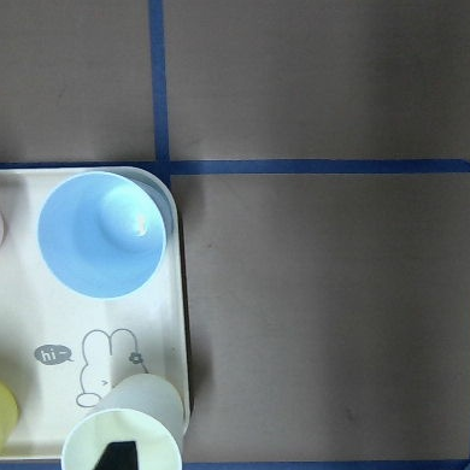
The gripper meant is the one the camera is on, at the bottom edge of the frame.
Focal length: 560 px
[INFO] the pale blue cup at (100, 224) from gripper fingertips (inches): 12
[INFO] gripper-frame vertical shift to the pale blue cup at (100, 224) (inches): up: 2
